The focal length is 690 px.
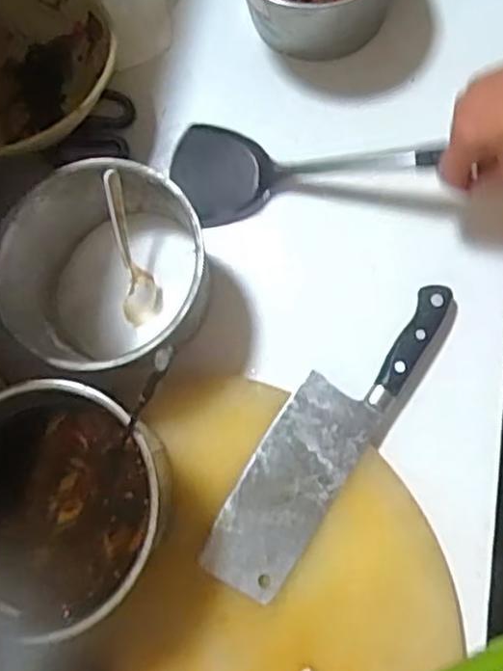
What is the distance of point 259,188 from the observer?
60.8cm

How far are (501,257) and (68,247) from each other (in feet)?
1.198

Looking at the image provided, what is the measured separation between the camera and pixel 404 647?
1.701ft

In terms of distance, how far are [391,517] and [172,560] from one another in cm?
17.2

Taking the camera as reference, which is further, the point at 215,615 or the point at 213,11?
the point at 213,11

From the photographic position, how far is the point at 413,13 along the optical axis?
62.1cm

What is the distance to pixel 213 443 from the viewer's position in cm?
57.4

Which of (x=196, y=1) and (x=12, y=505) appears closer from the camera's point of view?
(x=12, y=505)

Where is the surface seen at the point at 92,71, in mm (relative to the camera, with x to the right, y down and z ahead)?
(-139, -234, 606)

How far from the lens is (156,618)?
22.02 inches

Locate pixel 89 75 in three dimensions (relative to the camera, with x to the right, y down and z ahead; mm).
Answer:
(-142, -231, 608)

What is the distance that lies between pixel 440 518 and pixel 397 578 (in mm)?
65

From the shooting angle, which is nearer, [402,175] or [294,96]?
[402,175]

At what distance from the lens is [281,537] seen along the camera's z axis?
0.544 metres

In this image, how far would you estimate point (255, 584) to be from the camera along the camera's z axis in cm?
54.0

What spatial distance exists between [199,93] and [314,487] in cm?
36.2

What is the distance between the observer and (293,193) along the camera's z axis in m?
0.606

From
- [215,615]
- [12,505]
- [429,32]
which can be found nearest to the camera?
[12,505]

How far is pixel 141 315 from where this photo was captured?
0.593m

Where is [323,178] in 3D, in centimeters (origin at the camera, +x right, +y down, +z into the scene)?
(6.3, -13.8, 59.1)

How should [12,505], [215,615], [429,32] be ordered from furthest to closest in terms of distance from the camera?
1. [429,32]
2. [215,615]
3. [12,505]

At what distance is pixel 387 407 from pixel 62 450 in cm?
24.4

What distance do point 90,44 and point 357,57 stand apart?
0.243 m
